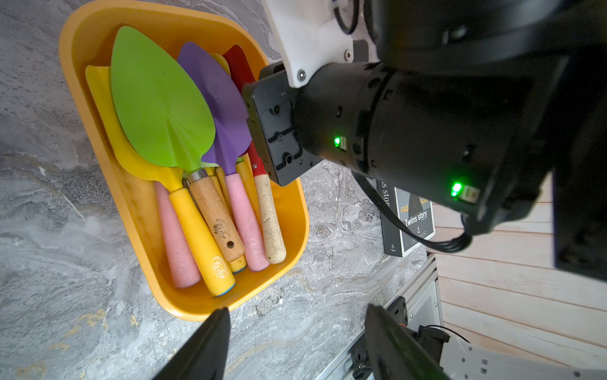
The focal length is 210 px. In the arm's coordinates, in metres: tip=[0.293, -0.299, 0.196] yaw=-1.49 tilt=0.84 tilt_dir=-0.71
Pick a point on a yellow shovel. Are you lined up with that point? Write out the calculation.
Yellow shovel: pixel (196, 236)
Going straight down, the gripper lands at: (210, 262)
Error right in the picture ≈ -0.012 m
Error up in the picture ≈ 0.023 m
Picture right, in the arm's axes = (cos(yaw), sin(yaw)) = (cos(-1.49), sin(-1.49)) = (0.081, -0.997)
Picture up, in the arm's axes = (-sin(yaw), cos(yaw)) = (0.997, 0.081)
Move = error right × picture right + error up × picture up = -0.012 × (0.081, -0.997) + 0.023 × (0.997, 0.081) = (0.022, 0.014) m
Target = tip + move = (0.293, -0.299) + (0.022, 0.014) = (0.315, -0.285) m
Distance to move = √(0.022² + 0.014²) = 0.026 m
Lined up (within 0.02 m)? 0.026 ≥ 0.02, so no
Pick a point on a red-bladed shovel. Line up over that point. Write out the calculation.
Red-bladed shovel: pixel (269, 214)
Going straight down, the gripper lands at: (210, 262)
Error right in the picture ≈ 0.056 m
Error up in the picture ≈ 0.042 m
Picture right, in the arm's axes = (cos(yaw), sin(yaw)) = (cos(-1.49), sin(-1.49)) = (0.081, -0.997)
Picture up, in the arm's axes = (-sin(yaw), cos(yaw)) = (0.997, 0.081)
Move = error right × picture right + error up × picture up = 0.056 × (0.081, -0.997) + 0.042 × (0.997, 0.081) = (0.046, -0.052) m
Target = tip + move = (0.293, -0.299) + (0.046, -0.052) = (0.339, -0.351) m
Distance to move = √(0.046² + (-0.052)²) = 0.069 m
Lined up to begin with (within 0.02 m)? 0.069 ≥ 0.02, so no
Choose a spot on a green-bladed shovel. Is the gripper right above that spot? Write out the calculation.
Green-bladed shovel: pixel (160, 102)
Going straight down, the gripper lands at: (210, 262)
Error right in the picture ≈ -0.046 m
Error up in the picture ≈ 0.125 m
Picture right, in the arm's axes = (cos(yaw), sin(yaw)) = (cos(-1.49), sin(-1.49)) = (0.081, -0.997)
Picture up, in the arm's axes = (-sin(yaw), cos(yaw)) = (0.997, 0.081)
Move = error right × picture right + error up × picture up = -0.046 × (0.081, -0.997) + 0.125 × (0.997, 0.081) = (0.121, 0.056) m
Target = tip + move = (0.293, -0.299) + (0.121, 0.056) = (0.414, -0.243) m
Distance to move = √(0.121² + 0.056²) = 0.133 m
Lined up (within 0.02 m)? 0.133 ≥ 0.02, so no
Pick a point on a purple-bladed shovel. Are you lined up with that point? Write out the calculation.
Purple-bladed shovel: pixel (223, 108)
Going straight down, the gripper lands at: (210, 262)
Error right in the picture ≈ 0.004 m
Error up in the picture ≈ 0.135 m
Picture right, in the arm's axes = (cos(yaw), sin(yaw)) = (cos(-1.49), sin(-1.49)) = (0.081, -0.997)
Picture up, in the arm's axes = (-sin(yaw), cos(yaw)) = (0.997, 0.081)
Move = error right × picture right + error up × picture up = 0.004 × (0.081, -0.997) + 0.135 × (0.997, 0.081) = (0.135, 0.007) m
Target = tip + move = (0.293, -0.299) + (0.135, 0.007) = (0.428, -0.292) m
Distance to move = √(0.135² + 0.007²) = 0.135 m
Lined up (within 0.02 m)? 0.135 ≥ 0.02, so no
